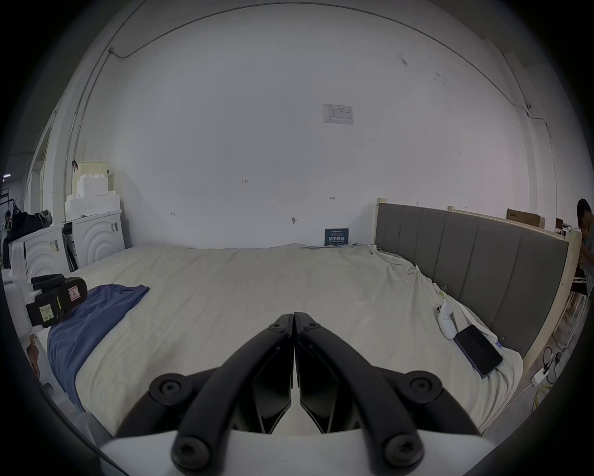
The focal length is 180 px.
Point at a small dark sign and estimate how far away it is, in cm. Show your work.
Location: (335, 237)
Edges: (324, 237), (348, 236)
Size in pixels = √((348 - 324)² + (237 - 236)²) = 24 px
Physical size ≈ 17.4 cm
Distance = focal length × physical size / size in pixels = 180 × 17.4 / 24 = 130.5 cm
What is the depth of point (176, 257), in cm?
92.4
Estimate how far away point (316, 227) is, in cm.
123.4
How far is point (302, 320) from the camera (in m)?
0.09
